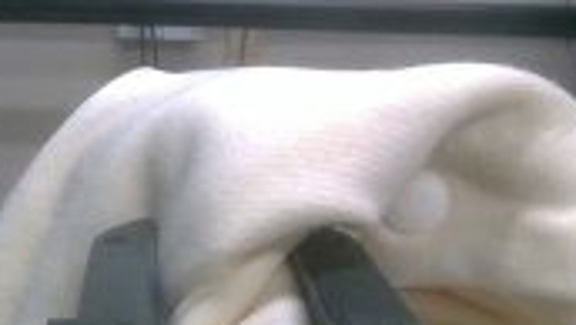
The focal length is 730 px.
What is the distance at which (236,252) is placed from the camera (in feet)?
0.295

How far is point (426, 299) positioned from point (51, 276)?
64 mm

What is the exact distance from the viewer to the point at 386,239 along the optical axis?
0.383 ft

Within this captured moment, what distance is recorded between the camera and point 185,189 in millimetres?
97

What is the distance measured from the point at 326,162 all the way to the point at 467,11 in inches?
46.95

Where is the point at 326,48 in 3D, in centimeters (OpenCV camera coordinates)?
(7.2, -23.8, 161.5)

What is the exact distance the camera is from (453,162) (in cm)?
11.4

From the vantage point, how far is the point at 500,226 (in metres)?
0.115

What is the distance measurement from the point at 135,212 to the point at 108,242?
1.4 cm

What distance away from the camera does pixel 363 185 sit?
0.320 feet

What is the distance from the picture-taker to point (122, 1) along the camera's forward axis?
1013mm

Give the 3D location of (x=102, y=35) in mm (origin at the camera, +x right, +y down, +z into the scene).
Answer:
(-356, -243, 1377)

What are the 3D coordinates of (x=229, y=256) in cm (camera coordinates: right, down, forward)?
(-0.7, 1.2, 9.0)

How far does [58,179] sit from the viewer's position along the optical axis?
13.7 centimetres

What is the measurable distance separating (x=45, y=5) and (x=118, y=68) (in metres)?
0.435

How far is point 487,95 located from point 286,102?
0.027 metres

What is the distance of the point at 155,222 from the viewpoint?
0.106 meters

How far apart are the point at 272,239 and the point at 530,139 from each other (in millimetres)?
42
